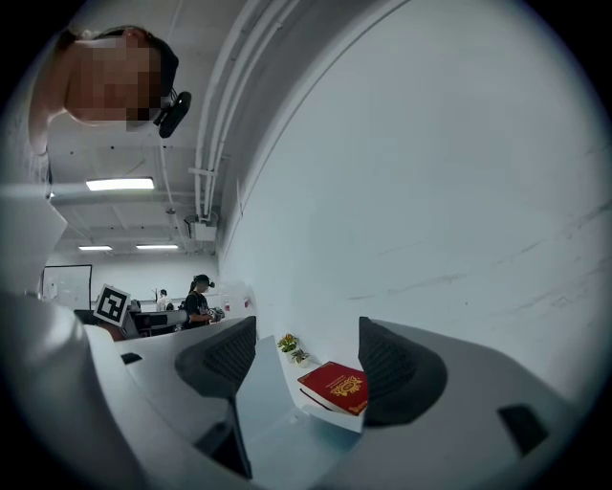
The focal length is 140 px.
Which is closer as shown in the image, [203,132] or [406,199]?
[406,199]

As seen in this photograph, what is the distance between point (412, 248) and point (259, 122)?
201.5 cm

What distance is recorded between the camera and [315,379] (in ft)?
1.29

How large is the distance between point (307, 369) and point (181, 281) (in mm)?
5386

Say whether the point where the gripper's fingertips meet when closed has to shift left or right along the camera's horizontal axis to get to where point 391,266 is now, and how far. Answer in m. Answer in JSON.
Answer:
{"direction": "right", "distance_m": 0.239}

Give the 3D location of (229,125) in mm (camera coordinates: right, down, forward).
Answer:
(-750, -1195, 1089)

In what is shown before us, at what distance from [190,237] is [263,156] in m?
3.36

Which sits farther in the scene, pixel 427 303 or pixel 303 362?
pixel 303 362

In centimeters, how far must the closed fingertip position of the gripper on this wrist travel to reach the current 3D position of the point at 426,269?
33.9

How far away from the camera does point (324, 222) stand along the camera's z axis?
0.56 meters

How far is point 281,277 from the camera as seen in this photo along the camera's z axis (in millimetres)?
847

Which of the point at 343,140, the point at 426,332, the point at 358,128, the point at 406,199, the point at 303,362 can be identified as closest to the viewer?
the point at 426,332

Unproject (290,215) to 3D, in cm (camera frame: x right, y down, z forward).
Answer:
(-7.7, -16.3, 76.3)

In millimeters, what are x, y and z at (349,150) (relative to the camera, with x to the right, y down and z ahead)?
(160, -339, 446)

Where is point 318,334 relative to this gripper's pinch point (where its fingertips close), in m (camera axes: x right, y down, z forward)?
(0.070, 0.337, 0.470)

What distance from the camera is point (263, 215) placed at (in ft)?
3.57

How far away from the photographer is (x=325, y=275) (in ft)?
1.82

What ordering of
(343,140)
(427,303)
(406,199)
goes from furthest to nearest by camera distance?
(343,140)
(406,199)
(427,303)

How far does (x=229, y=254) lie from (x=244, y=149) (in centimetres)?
181.2

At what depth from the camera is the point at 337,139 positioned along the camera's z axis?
489 mm

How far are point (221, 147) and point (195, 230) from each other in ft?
7.69

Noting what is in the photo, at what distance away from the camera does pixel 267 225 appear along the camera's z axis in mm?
1023

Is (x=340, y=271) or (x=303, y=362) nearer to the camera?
(x=340, y=271)

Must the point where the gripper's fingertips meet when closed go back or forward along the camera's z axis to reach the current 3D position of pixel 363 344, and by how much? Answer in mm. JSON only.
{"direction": "back", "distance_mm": 29}

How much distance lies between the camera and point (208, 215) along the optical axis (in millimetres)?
2469

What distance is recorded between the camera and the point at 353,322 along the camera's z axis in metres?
0.44

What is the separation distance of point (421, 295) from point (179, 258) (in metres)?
5.99
